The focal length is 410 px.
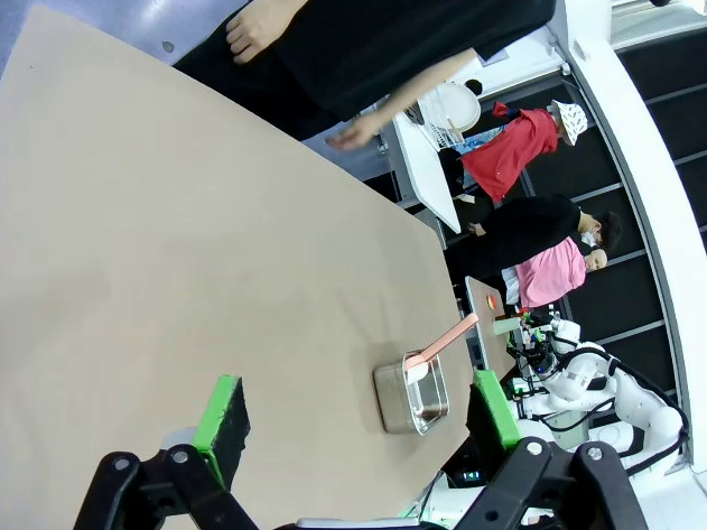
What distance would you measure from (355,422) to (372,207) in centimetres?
43.5

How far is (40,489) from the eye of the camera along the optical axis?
17.0 cm

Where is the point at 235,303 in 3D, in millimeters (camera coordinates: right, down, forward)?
(-117, 38, 391)

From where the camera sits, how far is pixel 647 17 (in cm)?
400.9

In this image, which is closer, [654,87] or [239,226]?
[239,226]

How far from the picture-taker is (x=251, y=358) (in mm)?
386

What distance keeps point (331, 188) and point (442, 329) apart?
49.0 centimetres

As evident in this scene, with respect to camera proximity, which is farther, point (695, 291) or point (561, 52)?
point (561, 52)

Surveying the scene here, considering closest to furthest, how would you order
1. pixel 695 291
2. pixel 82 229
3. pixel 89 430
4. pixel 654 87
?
pixel 89 430 → pixel 82 229 → pixel 695 291 → pixel 654 87

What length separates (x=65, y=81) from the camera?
10.42 inches

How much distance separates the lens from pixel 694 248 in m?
3.413

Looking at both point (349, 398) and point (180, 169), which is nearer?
point (180, 169)

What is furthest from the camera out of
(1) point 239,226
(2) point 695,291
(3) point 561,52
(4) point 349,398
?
(3) point 561,52

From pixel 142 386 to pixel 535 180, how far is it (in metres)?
5.179

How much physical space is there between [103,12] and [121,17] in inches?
4.14

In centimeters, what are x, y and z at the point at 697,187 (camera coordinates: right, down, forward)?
(402.1, -92.1, 346.3)

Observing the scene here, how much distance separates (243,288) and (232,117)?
225mm

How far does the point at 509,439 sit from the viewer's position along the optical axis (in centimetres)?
10.3

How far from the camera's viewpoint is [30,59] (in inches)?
9.13

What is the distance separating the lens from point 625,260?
157.21 inches

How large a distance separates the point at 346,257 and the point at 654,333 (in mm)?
4630

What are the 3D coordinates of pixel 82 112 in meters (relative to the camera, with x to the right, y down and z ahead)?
(-0.234, -0.132, 0.279)

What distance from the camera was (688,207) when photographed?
3507mm
